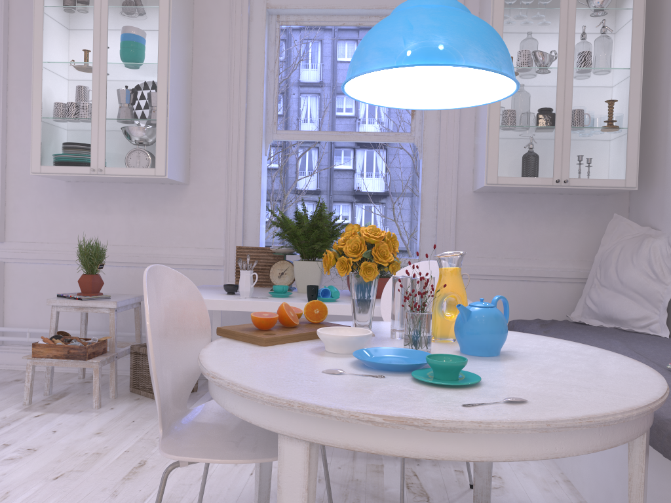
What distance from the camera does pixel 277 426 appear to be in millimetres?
1101

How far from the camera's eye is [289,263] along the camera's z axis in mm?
3249

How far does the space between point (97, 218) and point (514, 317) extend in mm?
2733

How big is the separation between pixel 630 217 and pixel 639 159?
1.15 feet

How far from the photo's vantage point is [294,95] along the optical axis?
3.82 meters

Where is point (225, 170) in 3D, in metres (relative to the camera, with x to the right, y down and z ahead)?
(-0.71, -0.52, 3.71)

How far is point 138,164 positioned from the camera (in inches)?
132

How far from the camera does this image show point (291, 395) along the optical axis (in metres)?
1.08

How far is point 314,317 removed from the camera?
1.82 meters

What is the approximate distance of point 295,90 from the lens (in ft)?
12.5

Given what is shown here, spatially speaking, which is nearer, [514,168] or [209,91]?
[514,168]

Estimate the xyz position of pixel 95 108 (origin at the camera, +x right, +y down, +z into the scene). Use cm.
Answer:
(-139, -83, 335)

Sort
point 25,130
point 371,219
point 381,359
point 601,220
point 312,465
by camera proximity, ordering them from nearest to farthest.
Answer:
point 312,465 → point 381,359 → point 601,220 → point 25,130 → point 371,219

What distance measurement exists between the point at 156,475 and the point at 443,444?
158cm

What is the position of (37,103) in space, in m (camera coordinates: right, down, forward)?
(-1.73, -0.86, 3.38)

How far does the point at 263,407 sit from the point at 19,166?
3.41m

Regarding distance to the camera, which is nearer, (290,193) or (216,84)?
(216,84)

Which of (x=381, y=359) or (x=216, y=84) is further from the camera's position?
(x=216, y=84)

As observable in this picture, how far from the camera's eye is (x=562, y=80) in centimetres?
317

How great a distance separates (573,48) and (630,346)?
164cm

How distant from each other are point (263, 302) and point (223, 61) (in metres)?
1.80

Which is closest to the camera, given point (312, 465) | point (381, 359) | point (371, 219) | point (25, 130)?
point (312, 465)

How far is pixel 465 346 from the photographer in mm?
1521
